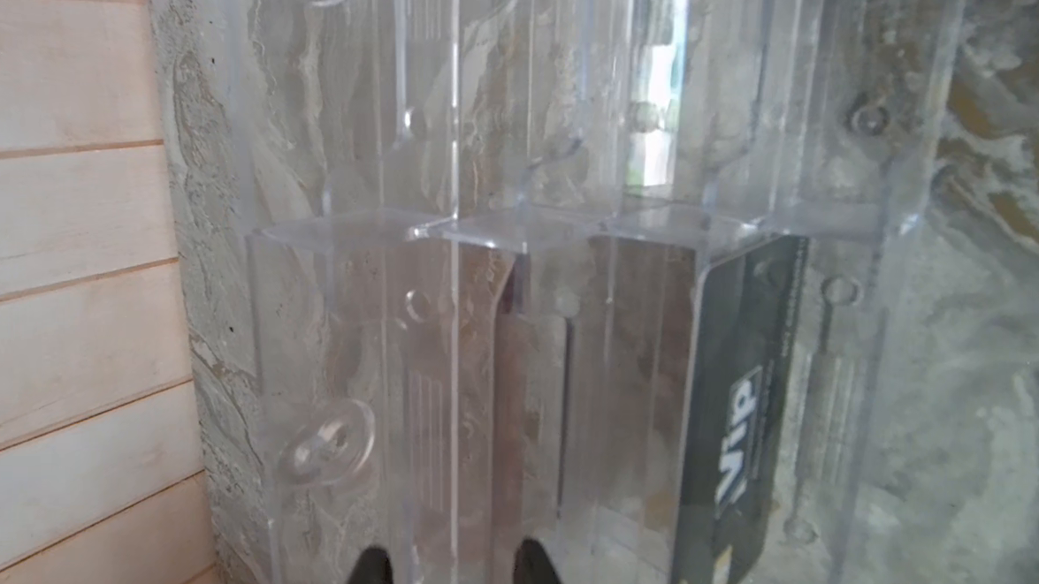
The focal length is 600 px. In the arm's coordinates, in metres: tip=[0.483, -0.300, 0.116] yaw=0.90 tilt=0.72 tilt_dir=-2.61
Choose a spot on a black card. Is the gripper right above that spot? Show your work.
Black card: pixel (752, 287)
Spot straight below the gripper: (669, 358)
Offset right in the image ~ 0.026 m
Offset up in the image ~ 0.032 m
Image right, in the arm's axes = (cos(yaw), sin(yaw)) = (cos(0.90), sin(0.90)) = (0.622, 0.783)
Image up, in the arm's axes = (-sin(yaw), cos(yaw)) = (-0.783, 0.622)
Move = offset right * image right + offset up * image up = 0.026 * (0.622, 0.783) + 0.032 * (-0.783, 0.622) = (-0.009, 0.040) m
New position = tip + move = (0.483, -0.300) + (-0.009, 0.040) = (0.474, -0.260) m
Length of the move = sqrt((-0.009)**2 + 0.040**2) = 0.041 m
Lined up (within 0.02 m)? 0.041 >= 0.02, so no
